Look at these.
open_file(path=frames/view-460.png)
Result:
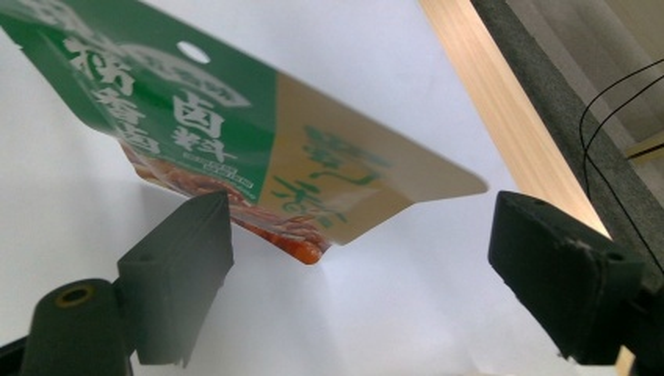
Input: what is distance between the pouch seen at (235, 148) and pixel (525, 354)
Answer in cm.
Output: 28.9 cm
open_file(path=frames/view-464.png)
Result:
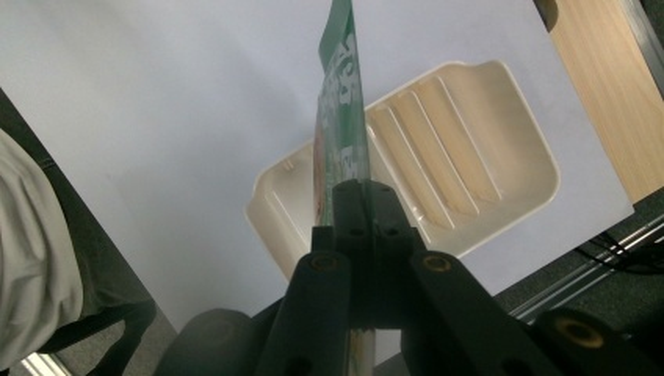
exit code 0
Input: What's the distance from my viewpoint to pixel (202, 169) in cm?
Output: 34.4 cm
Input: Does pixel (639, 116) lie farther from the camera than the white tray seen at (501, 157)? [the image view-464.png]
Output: Yes
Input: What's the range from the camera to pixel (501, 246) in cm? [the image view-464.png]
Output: 36.5 cm
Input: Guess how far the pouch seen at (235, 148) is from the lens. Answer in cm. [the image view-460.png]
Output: 14.5 cm
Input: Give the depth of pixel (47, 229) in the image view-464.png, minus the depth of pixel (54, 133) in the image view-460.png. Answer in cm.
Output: 14.9 cm
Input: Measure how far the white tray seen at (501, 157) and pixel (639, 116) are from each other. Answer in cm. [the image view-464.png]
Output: 20.9 cm
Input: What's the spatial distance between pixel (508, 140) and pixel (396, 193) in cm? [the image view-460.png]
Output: 29.7 cm
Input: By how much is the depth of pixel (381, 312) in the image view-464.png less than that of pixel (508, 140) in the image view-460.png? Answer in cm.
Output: 29.0 cm
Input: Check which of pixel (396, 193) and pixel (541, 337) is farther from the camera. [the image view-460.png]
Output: Pixel (541, 337)
